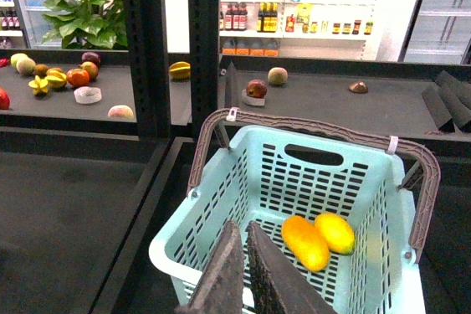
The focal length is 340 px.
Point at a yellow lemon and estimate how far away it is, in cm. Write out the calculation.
Location: (335, 233)
Opposite edges: (324, 213), (350, 253)
Size in the image = √((350 − 324)² + (253 − 213)²) = 48 px
Real size ≈ 8.3 cm
Depth = focal length × real size ÷ size in the image = 340 × 8.3 ÷ 48 = 58.8 cm
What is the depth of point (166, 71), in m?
0.83
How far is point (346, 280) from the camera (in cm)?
56.0
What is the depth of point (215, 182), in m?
0.52
